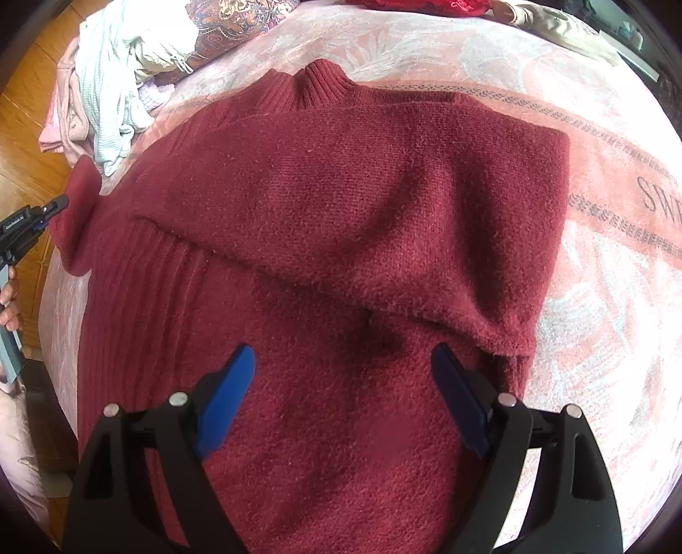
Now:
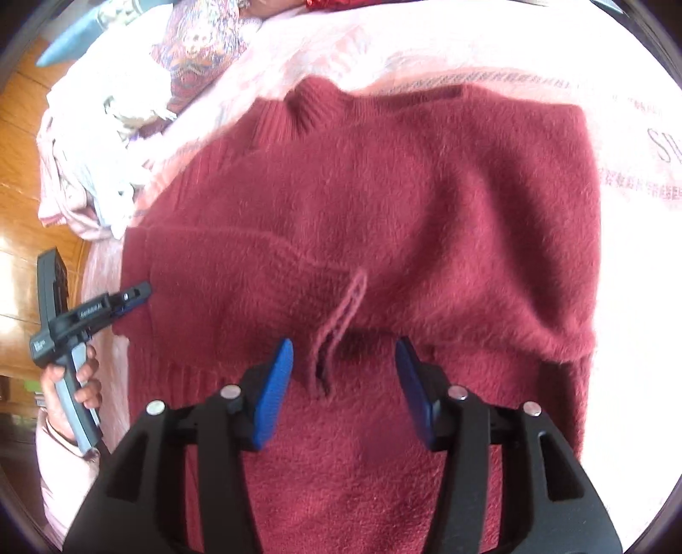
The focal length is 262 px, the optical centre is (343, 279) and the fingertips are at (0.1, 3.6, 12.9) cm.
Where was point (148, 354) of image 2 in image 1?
[108, 286]
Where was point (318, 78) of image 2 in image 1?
[329, 62]
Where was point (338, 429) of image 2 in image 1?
[266, 383]
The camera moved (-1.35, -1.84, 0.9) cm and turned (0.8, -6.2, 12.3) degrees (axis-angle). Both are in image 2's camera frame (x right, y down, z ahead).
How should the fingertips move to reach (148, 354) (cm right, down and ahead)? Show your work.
In image 1: (108, 286)
Lens distortion: too large to triangulate
Estimated depth: about 21.5 cm
Right of the camera: about -20.9 cm
Down from the camera: about 8.0 cm
From the fingertips = (right, down, depth) - fingertips = (-20.9, 8.0, 21.5) - (0.1, 3.6, 12.9) = (-21.0, 4.4, 8.6) cm
Between the fingers? no
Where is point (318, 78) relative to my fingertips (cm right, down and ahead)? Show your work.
In image 1: (329, 62)
Lens distortion: too large to triangulate
Estimated depth: about 17.3 cm
Right of the camera: about -2.2 cm
Down from the camera: about -17.2 cm
From the fingertips = (right, down, depth) - fingertips = (-2.2, -17.2, 17.3) - (0.1, 3.6, 12.9) = (-2.3, -20.8, 4.4) cm
Between the fingers? no
